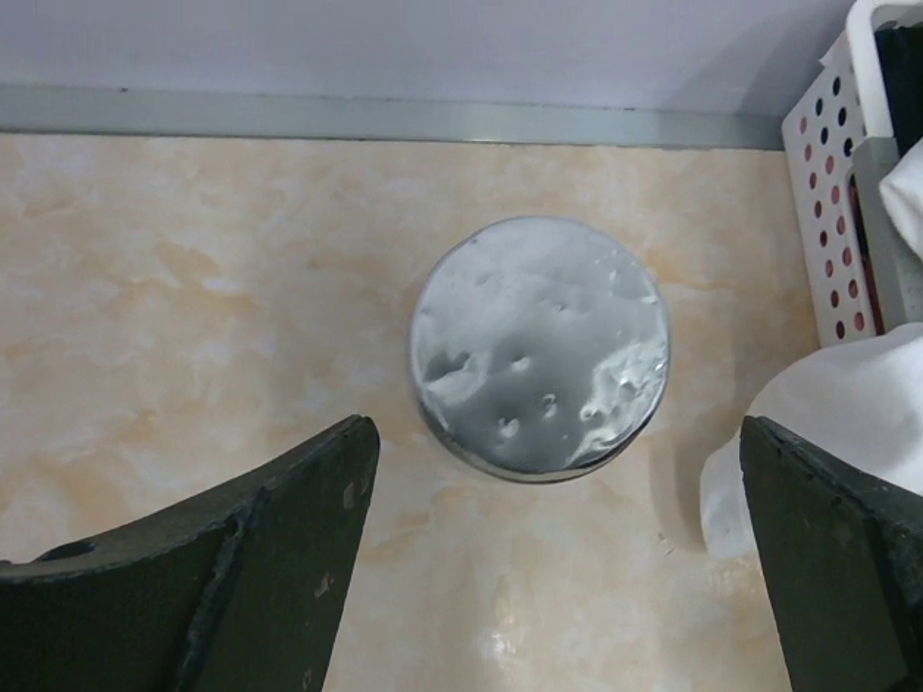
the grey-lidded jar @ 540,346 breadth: 5.5cm
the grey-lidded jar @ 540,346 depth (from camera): 13.4cm
